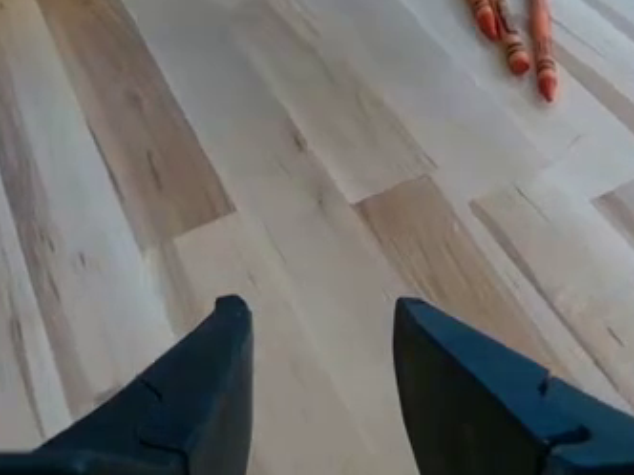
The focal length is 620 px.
point (77,222) z distance from camera (millimeters) ... 257
point (373,6) distance from viewpoint (millimeters) ... 335
point (554,279) camera distance (millimeters) ... 248
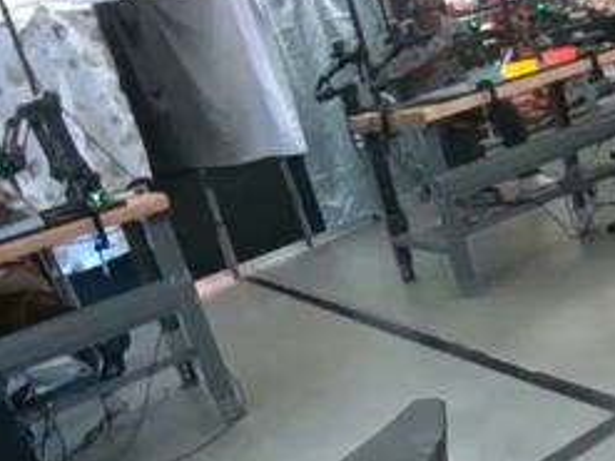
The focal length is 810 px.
point (402,88) z distance from camera (millimeters) ... 3825
point (342,424) distance from viewpoint (millimeters) ... 2798
point (88,394) camera distance (millimeters) ... 3166
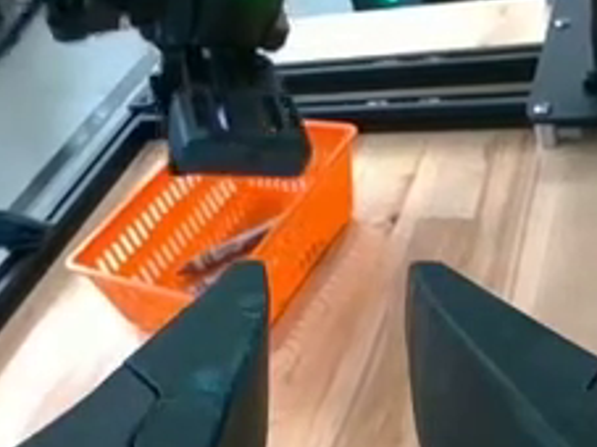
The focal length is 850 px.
point (130,393) z distance from camera (millimeters) ... 70
point (382,432) distance from viewpoint (millimeters) ... 401
point (245,290) camera distance (millimeters) ... 94
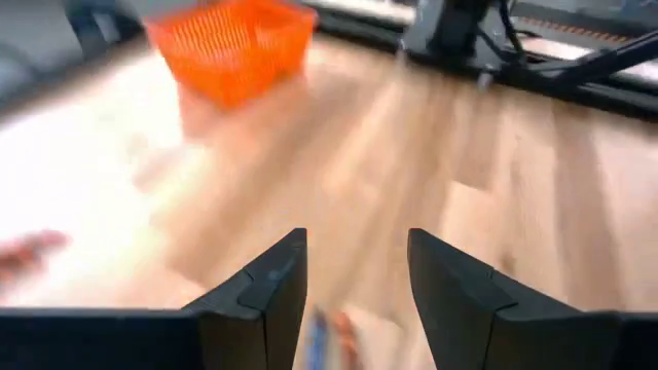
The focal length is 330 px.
point (552,222) z distance from camera (millimeters) ... 274
point (482,78) distance from viewpoint (millimeters) ... 405
point (572,26) camera distance (millimeters) ... 2834
